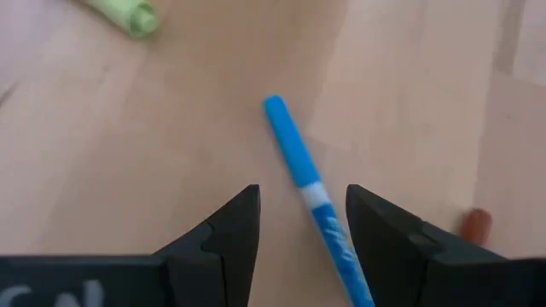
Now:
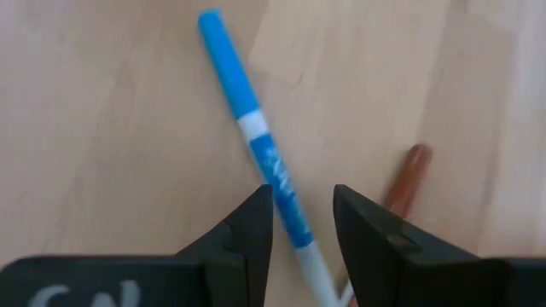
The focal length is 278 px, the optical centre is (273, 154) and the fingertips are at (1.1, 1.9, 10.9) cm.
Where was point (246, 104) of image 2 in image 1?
[307, 175]
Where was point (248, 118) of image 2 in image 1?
[309, 188]
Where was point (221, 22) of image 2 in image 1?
[283, 103]
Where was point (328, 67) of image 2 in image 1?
[380, 136]
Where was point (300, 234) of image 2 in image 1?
[363, 301]
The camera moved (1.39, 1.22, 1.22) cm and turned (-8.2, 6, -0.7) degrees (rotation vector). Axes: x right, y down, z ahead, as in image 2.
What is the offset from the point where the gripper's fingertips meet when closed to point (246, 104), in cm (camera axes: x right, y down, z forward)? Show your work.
Same point in image 1: (307, 175)
Lens distortion: small
With the camera's turn undone = (307, 175) rotated by (8.2, -6, 0.7) degrees = (278, 135)
Shift in x = 278 − 246 = 32 px
Pixels from centre = 278 − 273 = 5 px
Depth = (focal length × move right − pixels from centre × move ahead) / shift = (278 × 1.39 − 5 × 1.22) / 32 = (386.42 − 6.1) / 32 = 380.32 / 32 = 11.9 cm
Right of the camera = (x − centre x) × depth / focal length = (246 − 273) × 11.9 / 278 = -1.2 cm
Down from the camera = (y − centre y) × depth / focal length = (104 − 154) × 11.9 / 278 = -2.1 cm
Offset = (right, down, depth) − fingertips = (-1.2, -2.1, 11.9) − (1.1, 1.9, 10.9) = (-2.3, -4.0, 1.0) cm
Between the fingers? no
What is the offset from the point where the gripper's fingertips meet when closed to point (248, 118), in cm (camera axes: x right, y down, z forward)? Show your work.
Same point in image 1: (309, 188)
Lens distortion: small
With the camera's turn undone = (309, 188) rotated by (8.2, -6, 0.7) degrees = (279, 148)
Shift in x = 279 − 248 = 31 px
Pixels from centre = 279 − 273 = 6 px
Depth = (focal length × move right − pixels from centre × move ahead) / shift = (278 × 1.39 − 6 × 1.22) / 31 = (386.42 − 7.32) / 31 = 379.1 / 31 = 12.2 cm
Right of the camera = (x − centre x) × depth / focal length = (248 − 273) × 12.2 / 278 = -1.1 cm
Down from the camera = (y − centre y) × depth / focal length = (118 − 154) × 12.2 / 278 = -1.6 cm
Offset = (right, down, depth) − fingertips = (-1.1, -1.6, 12.2) − (1.1, 1.9, 10.9) = (-2.2, -3.5, 1.3) cm
Between the fingers? no
